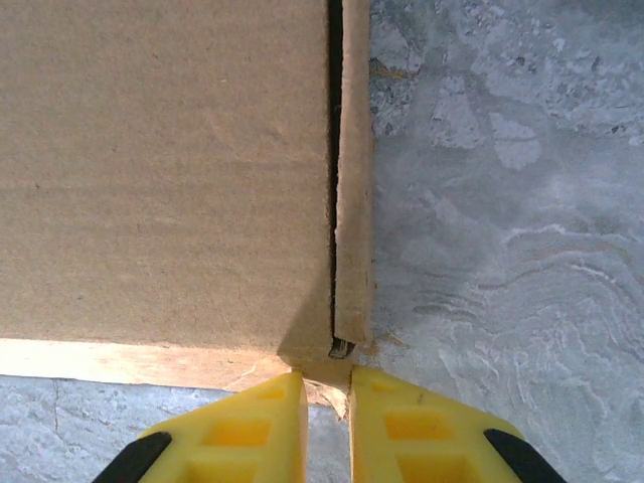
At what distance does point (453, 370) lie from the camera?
0.11 m

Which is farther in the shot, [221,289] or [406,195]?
[406,195]

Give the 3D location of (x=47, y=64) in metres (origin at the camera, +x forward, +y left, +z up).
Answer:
(0.097, 0.069, 0.044)

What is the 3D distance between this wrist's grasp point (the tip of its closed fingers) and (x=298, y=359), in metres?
0.01

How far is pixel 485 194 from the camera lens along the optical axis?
0.11 metres

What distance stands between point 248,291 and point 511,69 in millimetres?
91

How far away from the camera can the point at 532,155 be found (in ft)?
0.35

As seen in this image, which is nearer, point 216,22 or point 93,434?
point 216,22

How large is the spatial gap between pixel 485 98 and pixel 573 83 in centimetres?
2.2

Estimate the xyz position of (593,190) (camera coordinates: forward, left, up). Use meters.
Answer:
(0.104, -0.072, 0.014)

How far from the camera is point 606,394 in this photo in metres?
0.11

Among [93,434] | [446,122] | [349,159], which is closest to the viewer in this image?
[349,159]

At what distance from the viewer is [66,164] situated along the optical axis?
95 millimetres

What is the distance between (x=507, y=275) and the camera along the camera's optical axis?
109 mm

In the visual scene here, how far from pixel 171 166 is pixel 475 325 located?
9.1 centimetres

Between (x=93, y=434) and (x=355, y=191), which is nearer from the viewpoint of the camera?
(x=355, y=191)

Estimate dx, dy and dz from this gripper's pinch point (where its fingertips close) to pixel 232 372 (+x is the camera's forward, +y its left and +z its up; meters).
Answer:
(0.010, 0.025, 0.001)

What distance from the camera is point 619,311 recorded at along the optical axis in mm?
104

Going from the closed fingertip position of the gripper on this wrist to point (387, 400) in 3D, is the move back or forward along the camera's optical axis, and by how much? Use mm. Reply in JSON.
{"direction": "back", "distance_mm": 19}

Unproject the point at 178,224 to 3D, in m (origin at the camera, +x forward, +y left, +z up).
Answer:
(0.091, 0.034, 0.004)

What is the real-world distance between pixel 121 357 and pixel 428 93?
4.29 inches

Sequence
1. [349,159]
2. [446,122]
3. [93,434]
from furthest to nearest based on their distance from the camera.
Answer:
[93,434] > [446,122] > [349,159]

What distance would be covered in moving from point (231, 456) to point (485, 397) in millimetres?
81

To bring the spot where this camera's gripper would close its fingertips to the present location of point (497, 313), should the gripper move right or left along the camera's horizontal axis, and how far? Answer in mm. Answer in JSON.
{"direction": "right", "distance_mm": 48}

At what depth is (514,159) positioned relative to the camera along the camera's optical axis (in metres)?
0.11

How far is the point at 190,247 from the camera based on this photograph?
90mm

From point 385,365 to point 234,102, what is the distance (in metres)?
0.08
